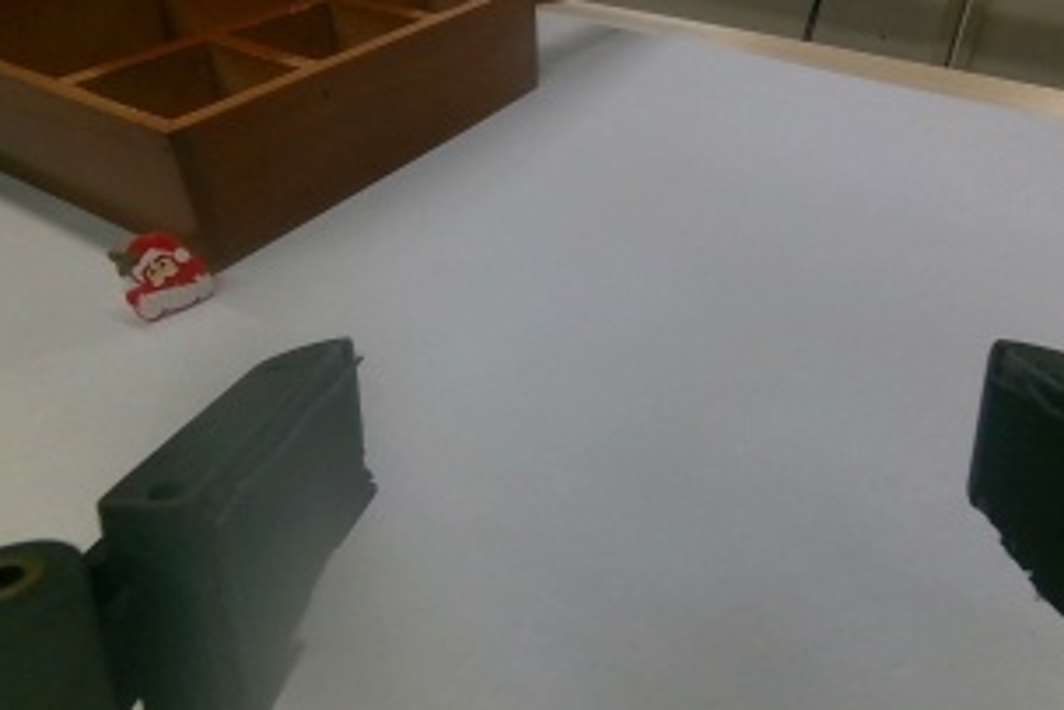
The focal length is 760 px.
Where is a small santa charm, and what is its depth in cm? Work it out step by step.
Pixel: (166, 278)
Edge pixels: (147, 235), (177, 310)
Apparent size = sqrt((177 - 147)^2 + (310 - 235)^2) = 81 px
Real size: about 2.4 cm
Distance from the camera = focal length * real size / apparent size = 760 * 2.4 / 81 = 22.5 cm
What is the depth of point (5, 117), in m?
0.28
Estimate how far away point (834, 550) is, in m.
0.17
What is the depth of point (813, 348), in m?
0.23
